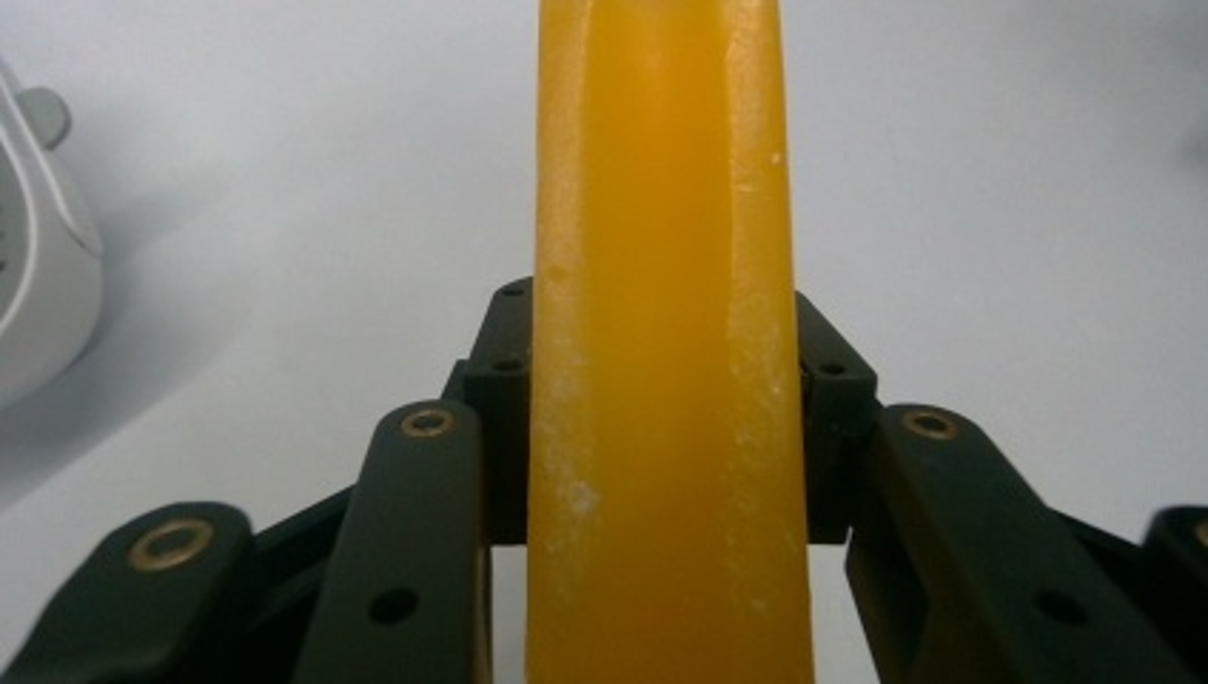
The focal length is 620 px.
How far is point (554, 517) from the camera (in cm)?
7.1
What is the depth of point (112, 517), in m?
0.181
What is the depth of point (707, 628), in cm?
6.8
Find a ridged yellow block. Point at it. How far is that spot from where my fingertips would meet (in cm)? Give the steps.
Where the fingertips would meet: pixel (631, 315), depth: about 10.8 cm
Ridged yellow block: pixel (668, 574), depth: about 6.9 cm
Ahead = object depth - fingertip depth = 6.9 - 10.8 = -3.9 cm
Right of the fingertips: about 0.2 cm
Down from the fingertips: about 3.0 cm
Total distance = sqrt(ahead^2 + right^2 + down^2) = sqrt((-3.9)^2 + 0.2^2 + 3.0^2) = 4.9 cm
